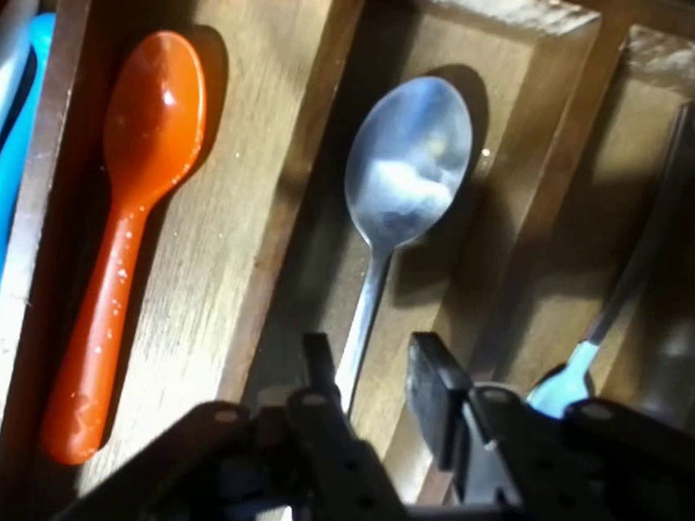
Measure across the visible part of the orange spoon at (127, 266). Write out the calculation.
True span ≈ 15.6 cm
Edges: (89, 460), (175, 32)
Span in pixels = √((175 - 89)² + (460 - 32)²) = 437 px
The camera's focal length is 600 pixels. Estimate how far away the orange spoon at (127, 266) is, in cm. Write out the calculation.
Distance from the camera = focal length × true span / span in pixels = 600 × 15.6 / 437 = 21.4 cm
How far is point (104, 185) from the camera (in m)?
0.208
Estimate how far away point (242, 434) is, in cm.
11.6
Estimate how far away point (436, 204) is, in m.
0.201
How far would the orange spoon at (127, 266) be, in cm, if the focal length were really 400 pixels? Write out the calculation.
Distance from the camera = focal length × true span / span in pixels = 400 × 15.6 / 437 = 14.3 cm
